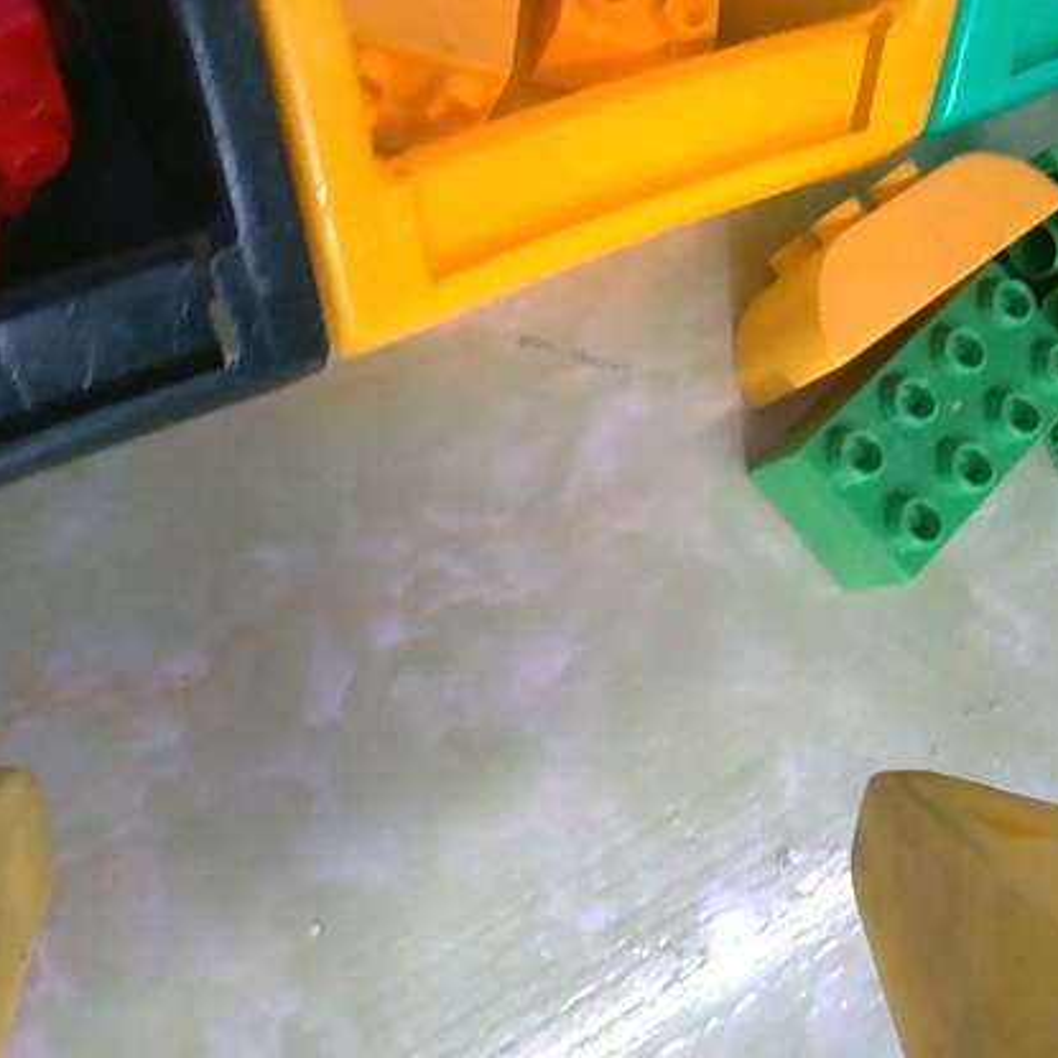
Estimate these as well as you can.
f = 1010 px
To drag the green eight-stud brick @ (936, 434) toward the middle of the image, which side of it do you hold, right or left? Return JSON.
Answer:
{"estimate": "left"}
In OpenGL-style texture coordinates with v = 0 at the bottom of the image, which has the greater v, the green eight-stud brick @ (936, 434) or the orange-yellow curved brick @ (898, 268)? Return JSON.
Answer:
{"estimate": "the orange-yellow curved brick"}
